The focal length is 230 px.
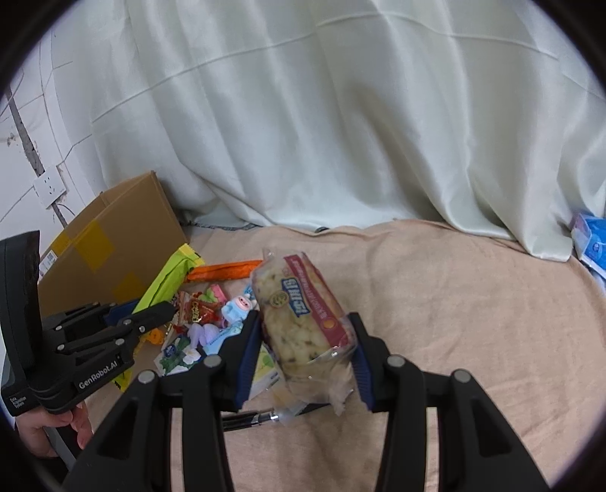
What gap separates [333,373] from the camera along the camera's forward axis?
0.331 feet

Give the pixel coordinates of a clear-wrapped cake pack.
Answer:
(303, 322)

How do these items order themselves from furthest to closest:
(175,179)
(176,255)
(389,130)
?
(175,179) > (389,130) > (176,255)

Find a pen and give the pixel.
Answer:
(246, 420)

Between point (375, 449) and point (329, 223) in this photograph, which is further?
point (329, 223)

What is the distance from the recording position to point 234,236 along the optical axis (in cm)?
39.6

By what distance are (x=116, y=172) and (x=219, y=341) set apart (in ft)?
1.334

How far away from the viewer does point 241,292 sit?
0.290m

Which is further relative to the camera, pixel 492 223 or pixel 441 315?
pixel 492 223

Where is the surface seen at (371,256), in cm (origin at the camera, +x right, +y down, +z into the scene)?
(8.6, -0.2, 29.1)

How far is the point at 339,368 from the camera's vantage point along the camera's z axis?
100 millimetres

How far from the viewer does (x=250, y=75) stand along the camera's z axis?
9.31 inches

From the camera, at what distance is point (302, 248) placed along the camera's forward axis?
333mm

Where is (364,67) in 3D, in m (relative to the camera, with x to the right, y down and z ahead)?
(0.061, -0.192, 0.171)

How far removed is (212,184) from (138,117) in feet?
0.618

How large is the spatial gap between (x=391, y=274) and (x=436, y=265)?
0.198 feet

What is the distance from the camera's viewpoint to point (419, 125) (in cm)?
19.9

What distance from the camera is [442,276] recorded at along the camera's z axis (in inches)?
9.40

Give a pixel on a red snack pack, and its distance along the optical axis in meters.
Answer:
(199,309), 0.244 meters

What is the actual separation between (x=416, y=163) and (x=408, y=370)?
0.248 metres
